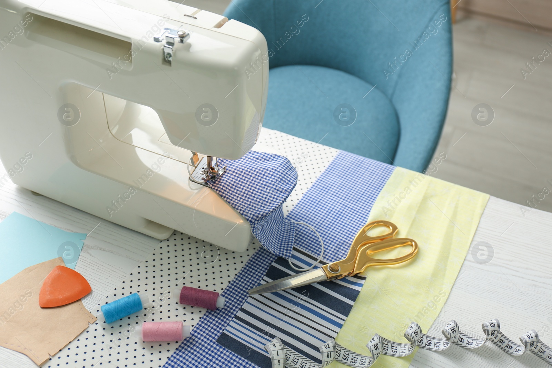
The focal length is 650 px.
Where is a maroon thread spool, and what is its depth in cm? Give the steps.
Position in the image: (199, 297)
Edge pixels: (171, 292), (224, 303)
Apparent size = sqrt((224 - 171)**2 + (303 - 292)**2) = 54 px
Physical size ~ 6.2 cm
Depth = focal length * physical size / apparent size = 650 * 6.2 / 54 = 74.6 cm
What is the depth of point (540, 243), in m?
0.833
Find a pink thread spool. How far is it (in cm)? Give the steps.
Position in the image: (163, 331)
Edge pixels: (136, 331), (189, 330)
Apparent size = sqrt((189 - 136)**2 + (331 - 330)**2) = 53 px
Physical size ~ 5.9 cm
Depth = focal length * physical size / apparent size = 650 * 5.9 / 53 = 72.4 cm
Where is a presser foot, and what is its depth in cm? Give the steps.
Position in the image: (206, 170)
Edge pixels: (194, 169), (223, 172)
Apparent size = sqrt((223 - 194)**2 + (172 - 169)**2) = 29 px
Physical size ~ 3.7 cm
Depth = focal length * physical size / apparent size = 650 * 3.7 / 29 = 82.9 cm
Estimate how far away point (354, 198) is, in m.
0.878
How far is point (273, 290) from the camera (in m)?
0.754
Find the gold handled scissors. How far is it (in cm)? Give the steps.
Position in the image: (350, 261)
Edge pixels: (250, 295), (413, 240)
Apparent size = sqrt((413 - 250)**2 + (295 - 240)**2) = 172 px
Physical size ~ 21.0 cm
Depth = focal length * physical size / apparent size = 650 * 21.0 / 172 = 79.4 cm
